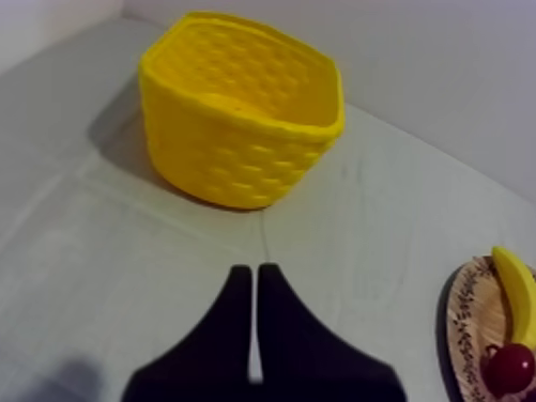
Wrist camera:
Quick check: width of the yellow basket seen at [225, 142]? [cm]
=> 17.6 cm.
